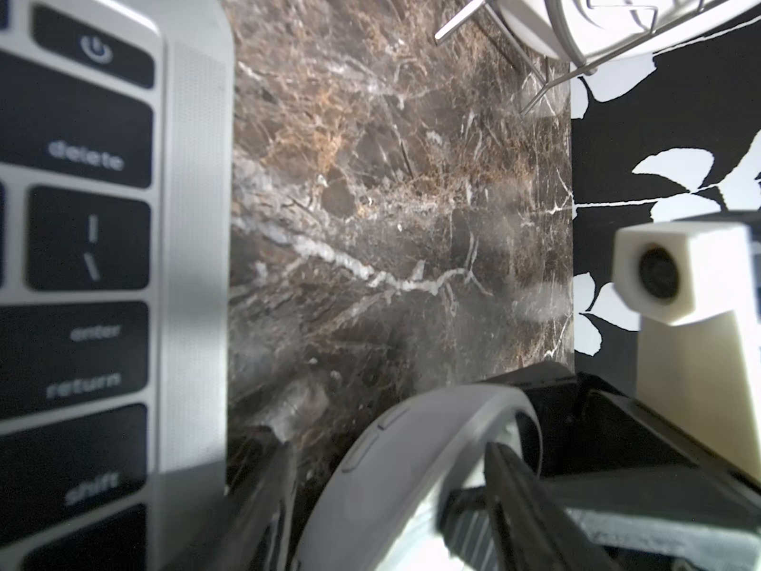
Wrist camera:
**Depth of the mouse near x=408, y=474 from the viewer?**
0.08 metres

